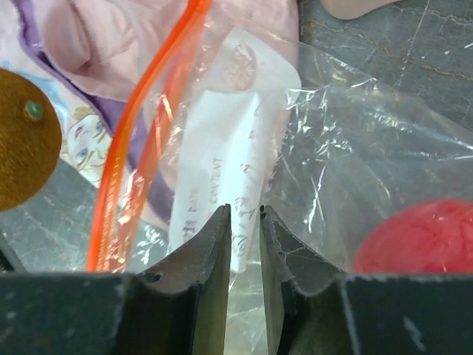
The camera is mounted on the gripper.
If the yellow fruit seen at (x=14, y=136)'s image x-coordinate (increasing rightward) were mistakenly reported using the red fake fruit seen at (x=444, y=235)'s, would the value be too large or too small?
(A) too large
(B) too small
(A) too large

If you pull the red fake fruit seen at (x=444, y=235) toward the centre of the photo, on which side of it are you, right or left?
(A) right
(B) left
(B) left

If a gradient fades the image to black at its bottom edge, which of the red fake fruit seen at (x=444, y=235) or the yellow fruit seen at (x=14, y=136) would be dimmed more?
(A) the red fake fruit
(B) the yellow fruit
(A) the red fake fruit

